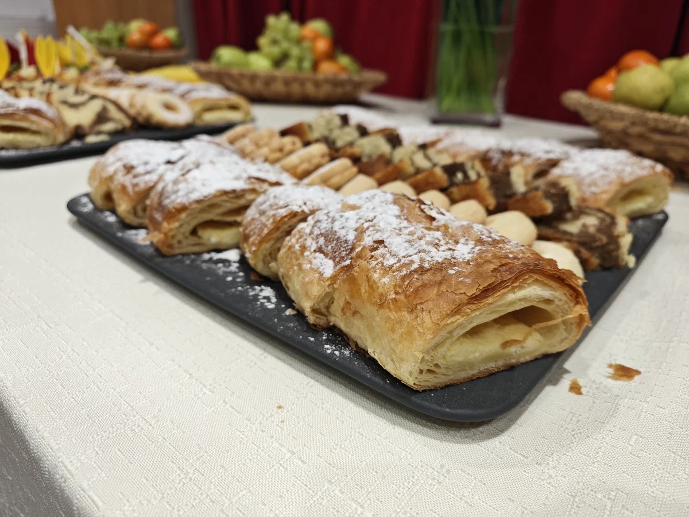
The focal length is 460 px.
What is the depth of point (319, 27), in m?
1.226
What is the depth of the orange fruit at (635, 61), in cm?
78.0
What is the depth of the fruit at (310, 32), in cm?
130.0
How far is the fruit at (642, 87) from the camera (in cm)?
81.0
